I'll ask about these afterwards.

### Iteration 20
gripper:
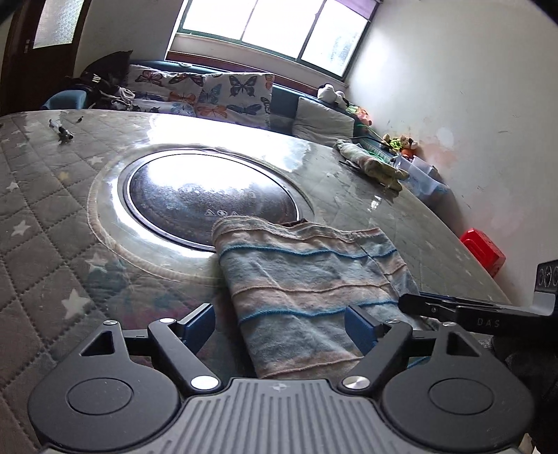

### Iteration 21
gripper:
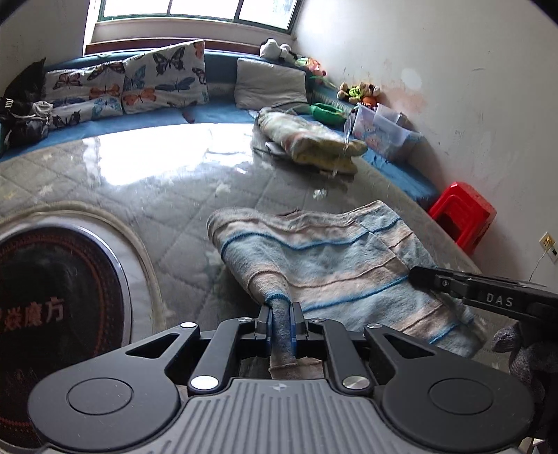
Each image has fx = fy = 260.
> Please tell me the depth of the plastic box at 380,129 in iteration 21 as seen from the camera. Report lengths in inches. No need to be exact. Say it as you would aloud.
Fifty-eight inches
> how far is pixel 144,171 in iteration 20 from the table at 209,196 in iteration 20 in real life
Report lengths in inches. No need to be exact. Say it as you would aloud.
Four inches
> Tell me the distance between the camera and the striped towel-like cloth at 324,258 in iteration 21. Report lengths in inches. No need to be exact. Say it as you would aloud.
Nine inches
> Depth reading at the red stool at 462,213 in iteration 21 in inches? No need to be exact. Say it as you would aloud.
Forty-three inches
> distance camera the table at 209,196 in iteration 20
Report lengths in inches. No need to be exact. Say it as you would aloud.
Twelve inches
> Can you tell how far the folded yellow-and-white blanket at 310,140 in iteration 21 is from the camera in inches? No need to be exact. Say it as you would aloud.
Fifteen inches
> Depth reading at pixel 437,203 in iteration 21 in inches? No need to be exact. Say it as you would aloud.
Forty-eight inches
